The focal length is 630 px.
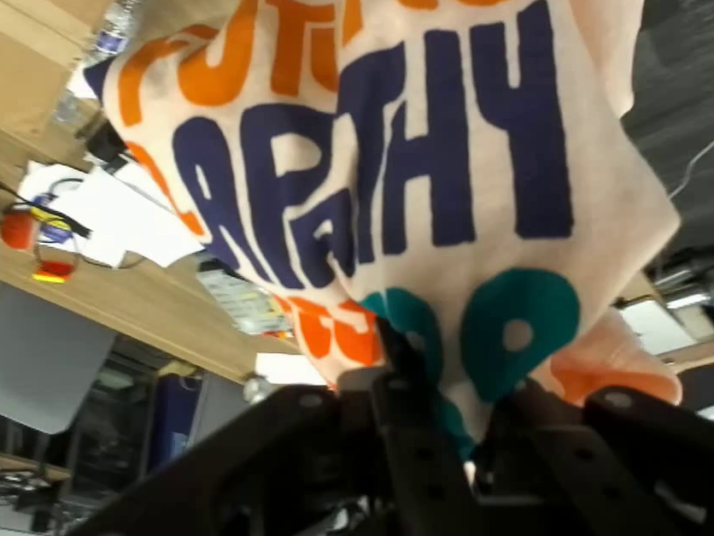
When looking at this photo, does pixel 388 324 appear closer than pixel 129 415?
Yes

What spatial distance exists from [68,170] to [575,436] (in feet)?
3.98

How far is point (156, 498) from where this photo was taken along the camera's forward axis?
91mm

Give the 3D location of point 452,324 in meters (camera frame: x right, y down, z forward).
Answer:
(0.019, 0.011, 0.129)

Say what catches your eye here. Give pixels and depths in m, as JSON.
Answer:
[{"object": "shirt", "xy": [442, 167], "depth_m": 0.129}]

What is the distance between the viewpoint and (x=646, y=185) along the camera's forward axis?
0.12 metres

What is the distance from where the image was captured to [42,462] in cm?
285.7

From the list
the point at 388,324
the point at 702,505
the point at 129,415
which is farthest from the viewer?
the point at 129,415

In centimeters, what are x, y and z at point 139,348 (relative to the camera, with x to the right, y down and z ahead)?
(-122.1, 45.1, 343.0)

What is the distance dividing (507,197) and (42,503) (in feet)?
11.47

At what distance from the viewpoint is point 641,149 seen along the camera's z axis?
2155 mm

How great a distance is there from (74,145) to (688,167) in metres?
1.99

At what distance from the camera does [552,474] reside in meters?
0.10

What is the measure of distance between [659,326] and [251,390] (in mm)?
1190

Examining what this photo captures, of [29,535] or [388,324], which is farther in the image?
[29,535]

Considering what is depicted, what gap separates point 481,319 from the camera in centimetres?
12.7

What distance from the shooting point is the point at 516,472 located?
120 millimetres

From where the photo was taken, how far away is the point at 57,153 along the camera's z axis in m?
1.12
